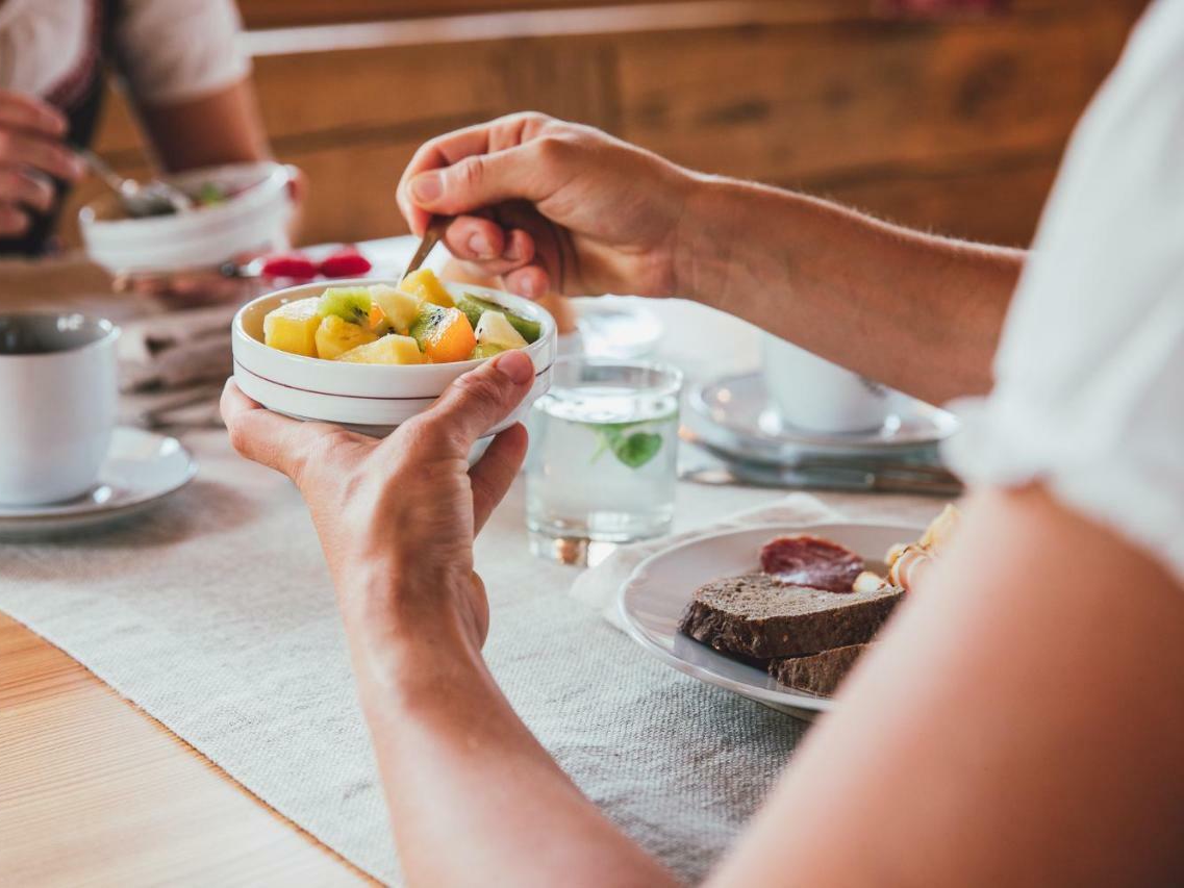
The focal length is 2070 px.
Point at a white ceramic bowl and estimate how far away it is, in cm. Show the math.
Pixel: (364, 381)
Edges: (236, 371), (554, 360)
Size in pixels = √((554 − 236)² + (371 − 360)²) = 318 px
Physical size ≈ 12.1 cm
Depth = focal length × physical size ÷ size in pixels = 2070 × 12.1 ÷ 318 = 78.8 cm
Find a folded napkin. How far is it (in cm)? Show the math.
Pixel: (635, 555)
Edges: (569, 592), (816, 499)
Size in pixels = √((816 − 569)² + (592 − 499)²) = 264 px
Physical size ≈ 11.6 cm
Depth = focal length × physical size ÷ size in pixels = 2070 × 11.6 ÷ 264 = 91.0 cm
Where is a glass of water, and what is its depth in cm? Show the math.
Pixel: (603, 456)
Edges: (569, 560), (630, 363)
Size in pixels = √((630 − 569)² + (560 − 363)²) = 206 px
Physical size ≈ 9.5 cm
Depth = focal length × physical size ÷ size in pixels = 2070 × 9.5 ÷ 206 = 95.5 cm
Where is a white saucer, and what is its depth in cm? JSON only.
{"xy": [108, 500], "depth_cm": 98.3}
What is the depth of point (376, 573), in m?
0.711
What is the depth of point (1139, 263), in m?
0.548
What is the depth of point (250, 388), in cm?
81.9
